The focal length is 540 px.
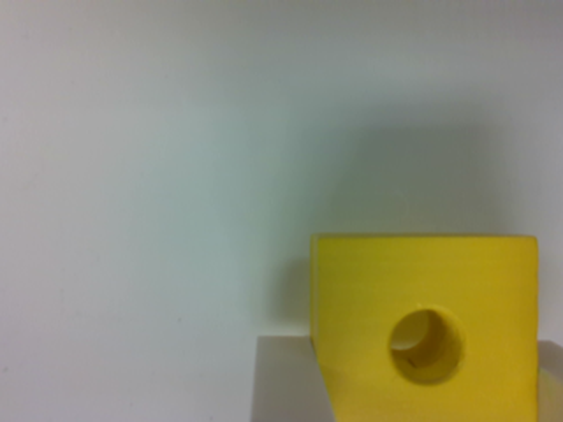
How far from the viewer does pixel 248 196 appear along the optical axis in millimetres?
167

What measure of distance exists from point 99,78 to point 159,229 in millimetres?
50

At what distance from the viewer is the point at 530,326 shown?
0.123 meters

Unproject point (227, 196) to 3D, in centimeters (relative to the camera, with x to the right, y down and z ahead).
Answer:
(-1.7, -0.4, 16.7)

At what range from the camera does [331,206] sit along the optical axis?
0.549 feet

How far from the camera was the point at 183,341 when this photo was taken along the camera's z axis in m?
0.169

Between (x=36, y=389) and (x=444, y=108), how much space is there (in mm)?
154

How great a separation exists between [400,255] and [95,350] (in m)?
0.102

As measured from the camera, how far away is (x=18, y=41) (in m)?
0.167

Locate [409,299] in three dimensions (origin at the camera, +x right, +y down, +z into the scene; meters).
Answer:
(0.029, 0.020, 0.123)

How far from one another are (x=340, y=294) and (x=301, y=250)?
45 millimetres

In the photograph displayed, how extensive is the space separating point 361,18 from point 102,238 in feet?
0.342

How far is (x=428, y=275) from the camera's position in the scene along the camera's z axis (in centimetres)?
12.3

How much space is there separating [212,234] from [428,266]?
7.1 cm

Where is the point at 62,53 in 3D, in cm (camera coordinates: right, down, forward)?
(-6.7, -4.8, 16.7)

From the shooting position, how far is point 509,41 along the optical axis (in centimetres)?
16.6

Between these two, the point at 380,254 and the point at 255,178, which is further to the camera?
the point at 255,178

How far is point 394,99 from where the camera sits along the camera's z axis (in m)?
0.166

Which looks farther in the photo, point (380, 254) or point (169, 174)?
point (169, 174)

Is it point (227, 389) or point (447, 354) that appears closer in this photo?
point (447, 354)

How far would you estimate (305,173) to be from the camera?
16.7cm
